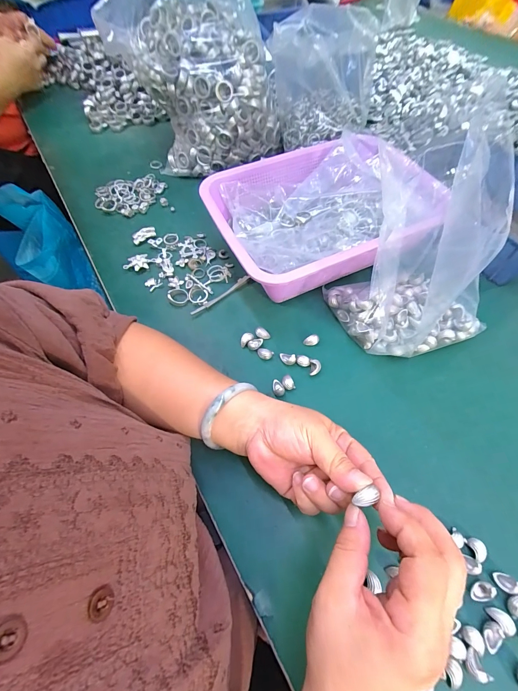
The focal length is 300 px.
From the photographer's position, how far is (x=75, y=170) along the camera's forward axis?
0.597 meters

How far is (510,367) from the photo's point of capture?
0.342m

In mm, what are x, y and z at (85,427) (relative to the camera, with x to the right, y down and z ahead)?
(-106, 51, 193)

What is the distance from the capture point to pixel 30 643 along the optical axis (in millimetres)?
131

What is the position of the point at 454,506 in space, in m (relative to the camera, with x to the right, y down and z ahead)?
(0.189, 0.156, 0.274)

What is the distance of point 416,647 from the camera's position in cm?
13.8

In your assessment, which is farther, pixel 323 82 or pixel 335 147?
pixel 323 82

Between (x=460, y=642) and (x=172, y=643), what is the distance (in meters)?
0.225

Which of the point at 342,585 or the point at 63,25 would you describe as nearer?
the point at 342,585

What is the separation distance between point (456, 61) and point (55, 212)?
39.72 inches

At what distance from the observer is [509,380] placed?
334 mm

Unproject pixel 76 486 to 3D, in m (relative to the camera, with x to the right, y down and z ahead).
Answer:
(-0.097, 0.076, 0.167)

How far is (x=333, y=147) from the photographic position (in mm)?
452

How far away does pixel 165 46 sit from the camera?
41.6 centimetres

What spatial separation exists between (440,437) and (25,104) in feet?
3.264

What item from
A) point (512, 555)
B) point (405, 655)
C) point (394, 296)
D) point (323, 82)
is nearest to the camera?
point (405, 655)

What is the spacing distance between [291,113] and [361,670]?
0.663 m

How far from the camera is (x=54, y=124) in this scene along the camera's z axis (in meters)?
0.684

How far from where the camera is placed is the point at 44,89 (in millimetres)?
727

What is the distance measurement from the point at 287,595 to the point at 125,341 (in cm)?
27.0

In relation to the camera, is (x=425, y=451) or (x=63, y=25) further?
(x=63, y=25)

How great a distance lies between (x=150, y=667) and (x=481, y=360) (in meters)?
0.406

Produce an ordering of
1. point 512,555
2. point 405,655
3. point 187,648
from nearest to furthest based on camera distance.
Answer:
1. point 405,655
2. point 187,648
3. point 512,555
